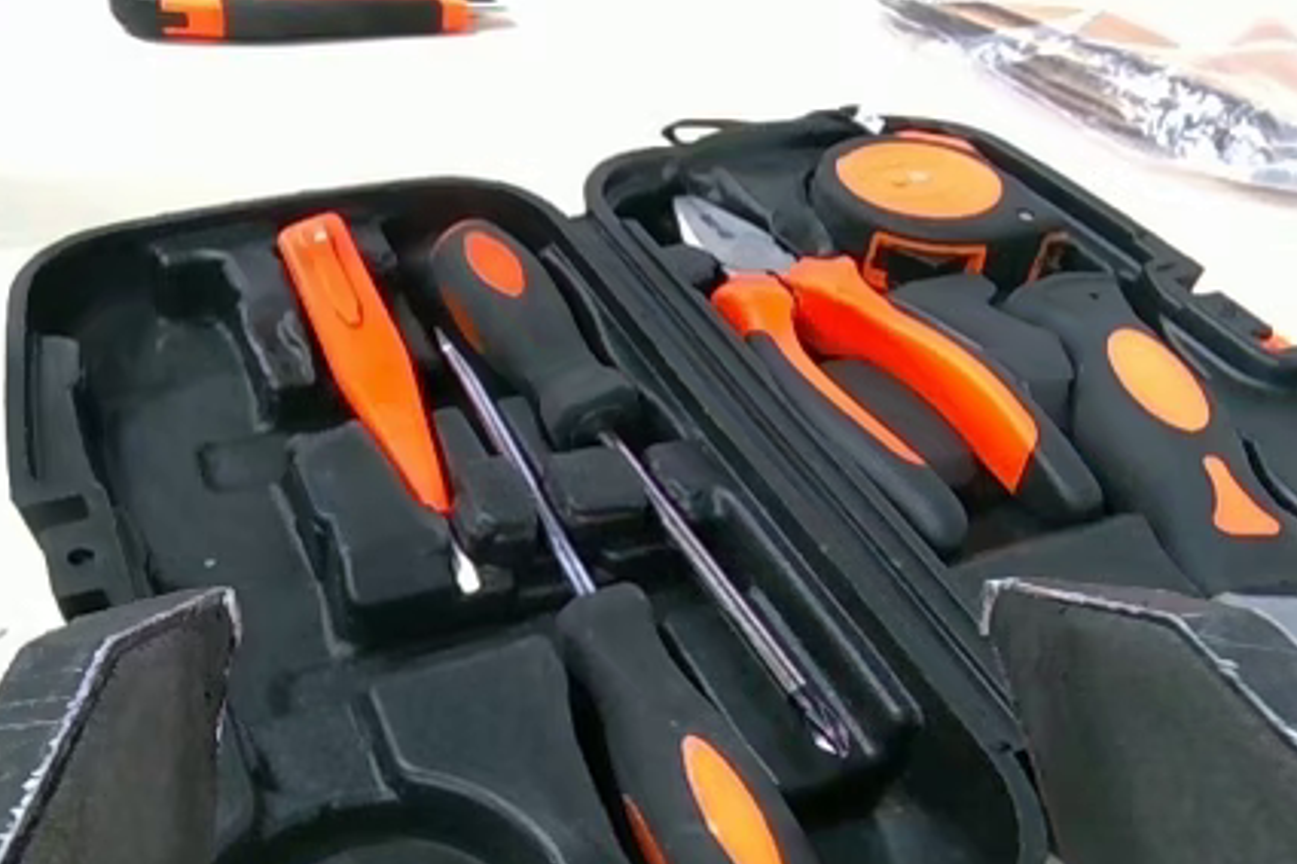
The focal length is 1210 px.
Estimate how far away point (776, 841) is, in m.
0.185
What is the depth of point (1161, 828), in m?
0.076
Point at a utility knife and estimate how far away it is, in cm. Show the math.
Location: (297, 4)
Edge pixels: (111, 7), (495, 7)
Apparent span = 495 - 111 = 384 px
True span ≈ 15.2 cm
Depth = focal length × true span / apparent span = 1210 × 15.2 / 384 = 47.9 cm
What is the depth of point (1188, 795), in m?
0.072
